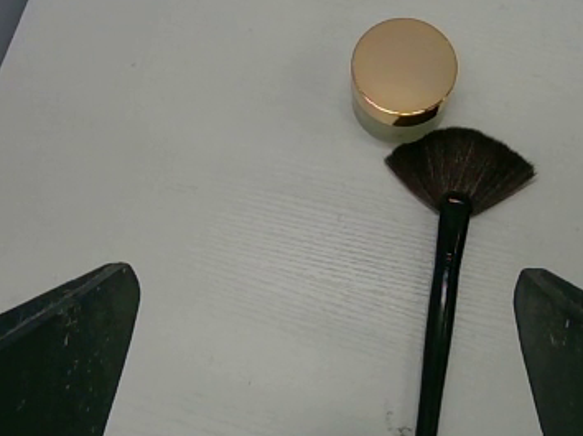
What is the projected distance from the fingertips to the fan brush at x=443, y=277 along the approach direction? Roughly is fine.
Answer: 4 inches
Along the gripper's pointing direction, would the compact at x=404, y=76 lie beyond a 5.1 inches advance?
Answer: Yes
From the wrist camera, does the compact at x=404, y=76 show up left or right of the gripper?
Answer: Right
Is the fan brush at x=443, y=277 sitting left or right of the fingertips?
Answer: Right
